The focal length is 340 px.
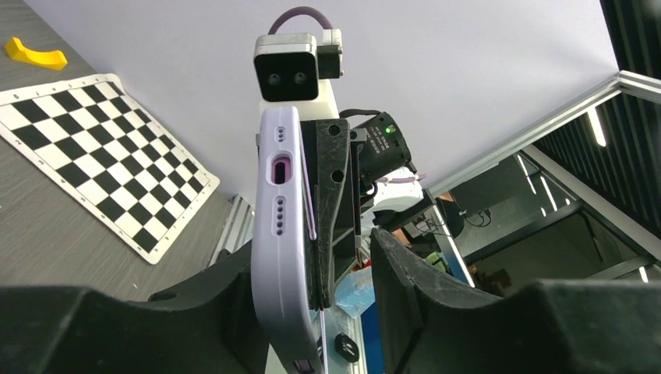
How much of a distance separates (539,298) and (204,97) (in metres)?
0.831

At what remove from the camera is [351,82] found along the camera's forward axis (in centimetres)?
76.5

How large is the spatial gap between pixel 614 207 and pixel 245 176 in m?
4.934

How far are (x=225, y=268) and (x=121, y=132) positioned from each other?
2.304ft

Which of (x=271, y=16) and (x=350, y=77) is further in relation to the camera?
(x=350, y=77)

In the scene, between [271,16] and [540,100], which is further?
[540,100]

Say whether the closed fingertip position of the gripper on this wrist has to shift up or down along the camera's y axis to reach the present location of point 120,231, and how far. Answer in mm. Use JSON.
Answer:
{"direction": "down", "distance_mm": 53}

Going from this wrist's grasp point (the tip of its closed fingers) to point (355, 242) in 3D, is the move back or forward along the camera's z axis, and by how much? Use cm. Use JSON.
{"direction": "forward", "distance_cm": 8.7}

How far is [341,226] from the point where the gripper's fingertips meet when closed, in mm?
84

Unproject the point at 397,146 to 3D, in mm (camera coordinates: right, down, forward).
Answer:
(62, -39, 315)

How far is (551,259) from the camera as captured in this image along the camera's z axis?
4.325 m

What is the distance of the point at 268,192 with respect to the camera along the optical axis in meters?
0.084

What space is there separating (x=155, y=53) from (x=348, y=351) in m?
0.841

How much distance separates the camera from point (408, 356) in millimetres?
60

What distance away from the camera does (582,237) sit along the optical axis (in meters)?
4.298

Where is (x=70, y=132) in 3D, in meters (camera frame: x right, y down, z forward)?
(-0.438, -0.094, 0.561)

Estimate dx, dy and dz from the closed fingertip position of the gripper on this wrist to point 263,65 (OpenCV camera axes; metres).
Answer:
(-0.041, -0.100, 0.075)

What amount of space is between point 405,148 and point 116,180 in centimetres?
52.3

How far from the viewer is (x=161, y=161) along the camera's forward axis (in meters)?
0.717

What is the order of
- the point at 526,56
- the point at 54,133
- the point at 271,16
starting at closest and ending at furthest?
the point at 54,133, the point at 271,16, the point at 526,56

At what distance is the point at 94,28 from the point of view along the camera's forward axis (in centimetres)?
69.1

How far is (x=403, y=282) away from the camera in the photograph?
0.081 metres

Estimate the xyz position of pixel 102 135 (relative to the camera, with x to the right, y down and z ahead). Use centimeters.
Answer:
(-42.0, -9.5, 61.3)

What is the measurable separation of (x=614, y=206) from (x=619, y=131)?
1.307m

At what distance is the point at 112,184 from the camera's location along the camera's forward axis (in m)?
0.576

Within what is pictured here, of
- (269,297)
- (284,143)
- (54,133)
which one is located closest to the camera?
(269,297)
